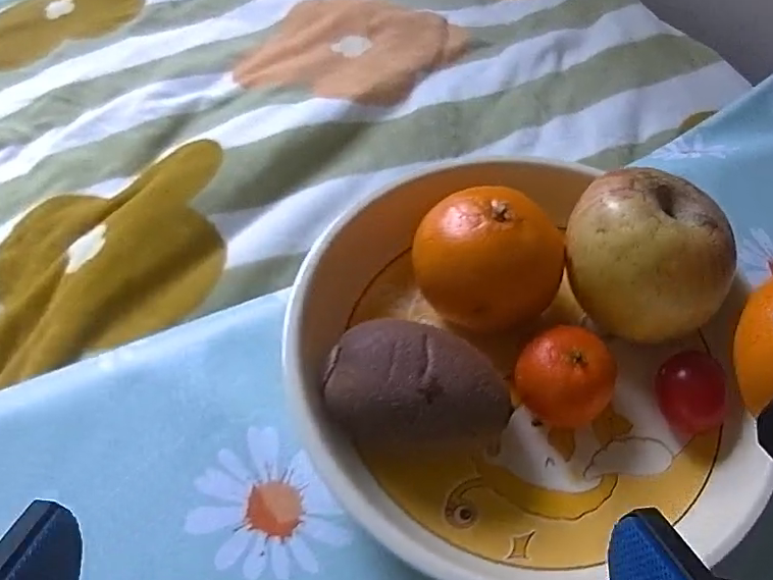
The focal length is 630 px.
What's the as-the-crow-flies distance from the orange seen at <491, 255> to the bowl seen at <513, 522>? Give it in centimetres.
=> Approx. 9.5 centimeters.
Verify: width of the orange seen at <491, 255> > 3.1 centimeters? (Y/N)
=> Y.
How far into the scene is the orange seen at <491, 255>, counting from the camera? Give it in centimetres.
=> Approx. 22.1 centimeters.
